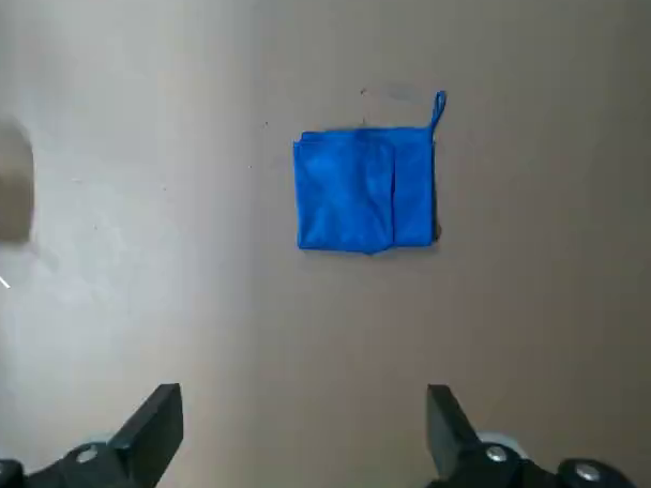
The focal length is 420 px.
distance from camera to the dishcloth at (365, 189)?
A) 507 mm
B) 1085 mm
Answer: A
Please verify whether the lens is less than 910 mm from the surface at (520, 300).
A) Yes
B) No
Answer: A
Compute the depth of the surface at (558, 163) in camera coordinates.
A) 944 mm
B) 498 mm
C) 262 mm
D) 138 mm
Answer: B
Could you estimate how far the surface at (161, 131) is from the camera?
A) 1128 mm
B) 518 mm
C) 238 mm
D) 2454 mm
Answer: B
